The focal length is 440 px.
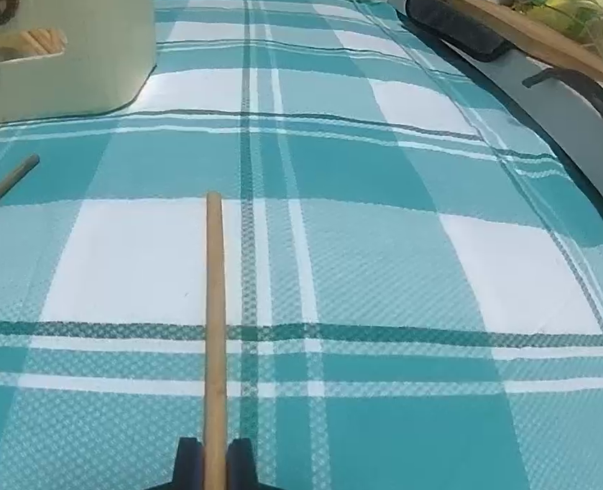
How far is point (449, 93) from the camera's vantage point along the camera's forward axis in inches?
14.95

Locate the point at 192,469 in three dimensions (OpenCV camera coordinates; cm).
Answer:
(-2.4, 5.0, 8.8)

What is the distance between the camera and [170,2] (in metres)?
0.547

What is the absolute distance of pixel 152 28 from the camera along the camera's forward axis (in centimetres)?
31.1

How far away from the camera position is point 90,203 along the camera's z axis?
193mm

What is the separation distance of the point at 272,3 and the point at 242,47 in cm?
24.9

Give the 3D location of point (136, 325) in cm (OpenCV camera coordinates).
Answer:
(-5.8, 2.8, 14.6)

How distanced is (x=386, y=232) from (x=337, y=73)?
0.206 m

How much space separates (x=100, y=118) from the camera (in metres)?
0.259

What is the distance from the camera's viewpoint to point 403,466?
12.2 centimetres

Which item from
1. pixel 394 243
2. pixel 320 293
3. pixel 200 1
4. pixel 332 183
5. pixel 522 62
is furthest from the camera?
pixel 200 1

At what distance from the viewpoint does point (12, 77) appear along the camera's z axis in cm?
23.3

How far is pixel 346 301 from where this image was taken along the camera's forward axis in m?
0.168

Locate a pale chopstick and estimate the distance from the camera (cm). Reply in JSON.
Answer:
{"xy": [215, 340], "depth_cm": 14.6}

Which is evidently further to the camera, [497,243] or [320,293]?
[497,243]

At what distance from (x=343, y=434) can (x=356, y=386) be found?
0.018 metres

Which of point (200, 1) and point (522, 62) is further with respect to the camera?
point (200, 1)

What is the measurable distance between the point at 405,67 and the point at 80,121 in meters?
0.306
